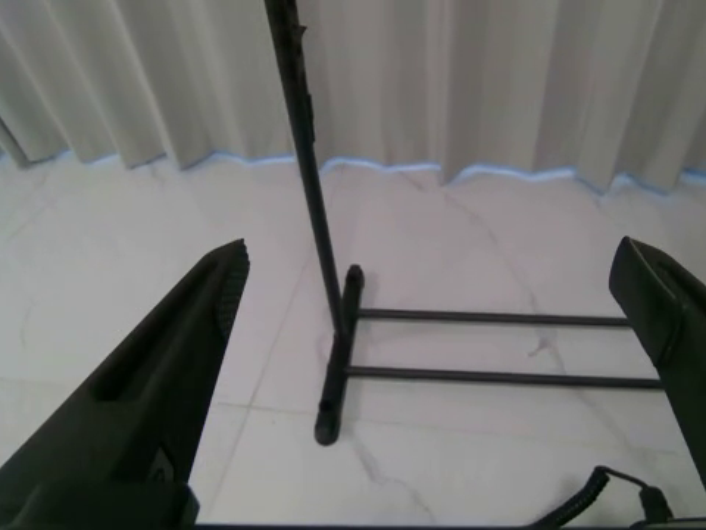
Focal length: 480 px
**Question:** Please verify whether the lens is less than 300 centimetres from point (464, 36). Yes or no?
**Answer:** Yes

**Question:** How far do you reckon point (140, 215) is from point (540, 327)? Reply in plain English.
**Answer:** Looks like 108.3 centimetres.

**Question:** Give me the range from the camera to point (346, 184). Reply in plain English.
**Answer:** 139.6 centimetres, roughly.

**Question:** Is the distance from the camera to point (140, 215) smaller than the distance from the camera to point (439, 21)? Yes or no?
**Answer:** No

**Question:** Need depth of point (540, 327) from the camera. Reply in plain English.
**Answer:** Looks like 95.0 centimetres.

